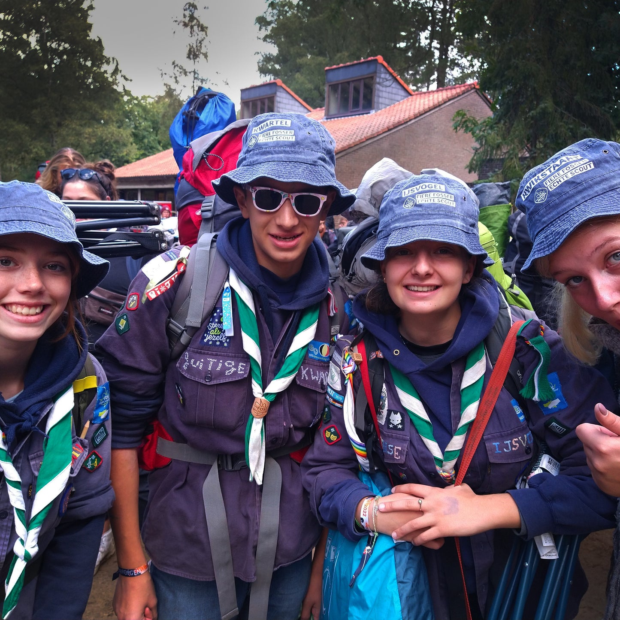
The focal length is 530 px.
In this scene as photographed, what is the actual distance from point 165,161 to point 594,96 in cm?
2125

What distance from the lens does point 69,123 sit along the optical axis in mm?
20125

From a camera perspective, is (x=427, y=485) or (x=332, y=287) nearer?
(x=427, y=485)

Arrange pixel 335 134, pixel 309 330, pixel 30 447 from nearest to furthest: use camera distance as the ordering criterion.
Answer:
pixel 30 447 → pixel 309 330 → pixel 335 134

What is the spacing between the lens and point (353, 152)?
19547 mm

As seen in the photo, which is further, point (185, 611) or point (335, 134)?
point (335, 134)

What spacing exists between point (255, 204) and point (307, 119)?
0.46m

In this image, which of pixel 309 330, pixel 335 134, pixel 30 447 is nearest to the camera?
pixel 30 447

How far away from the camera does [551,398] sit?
1844 mm

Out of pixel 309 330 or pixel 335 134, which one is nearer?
pixel 309 330

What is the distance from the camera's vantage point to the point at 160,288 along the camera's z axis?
1.97 meters

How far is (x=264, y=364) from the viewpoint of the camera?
2.06 metres

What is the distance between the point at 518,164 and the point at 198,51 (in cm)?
3454

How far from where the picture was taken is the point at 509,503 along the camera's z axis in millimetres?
1782

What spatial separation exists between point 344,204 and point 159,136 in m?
38.3

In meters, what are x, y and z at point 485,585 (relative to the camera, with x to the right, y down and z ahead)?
(0.63, 0.98, 1.88)

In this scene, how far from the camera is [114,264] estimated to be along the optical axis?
3.32 metres

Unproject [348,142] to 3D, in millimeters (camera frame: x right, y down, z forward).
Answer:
(1422, -6247, 19641)

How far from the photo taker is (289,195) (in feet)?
6.56

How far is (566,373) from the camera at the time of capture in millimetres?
1867

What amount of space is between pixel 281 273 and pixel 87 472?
104 centimetres

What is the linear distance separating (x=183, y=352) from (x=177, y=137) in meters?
2.11

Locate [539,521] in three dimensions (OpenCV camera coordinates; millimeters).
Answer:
(766, 704, 1756)
